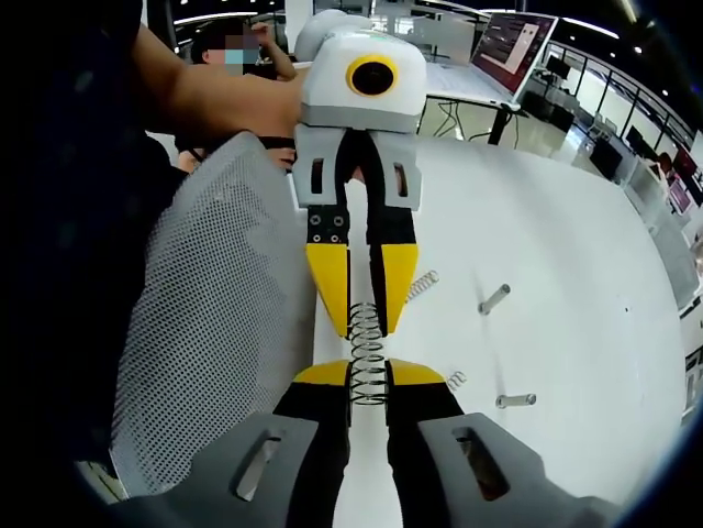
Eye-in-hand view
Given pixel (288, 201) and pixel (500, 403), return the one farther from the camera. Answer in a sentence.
Looking at pixel (288, 201) and pixel (500, 403), the one further back is pixel (288, 201).
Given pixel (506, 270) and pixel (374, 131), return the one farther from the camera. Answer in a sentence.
Looking at pixel (506, 270) and pixel (374, 131), the one further back is pixel (506, 270).
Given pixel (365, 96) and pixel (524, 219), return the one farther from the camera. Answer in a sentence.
Looking at pixel (365, 96) and pixel (524, 219), the one further back is pixel (524, 219).
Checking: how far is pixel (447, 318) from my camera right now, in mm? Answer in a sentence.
The depth of pixel (447, 318) is 251 mm.
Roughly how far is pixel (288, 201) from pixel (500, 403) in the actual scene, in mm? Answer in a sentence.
distance from pixel (288, 201) to pixel (500, 403) is roughly 352 mm
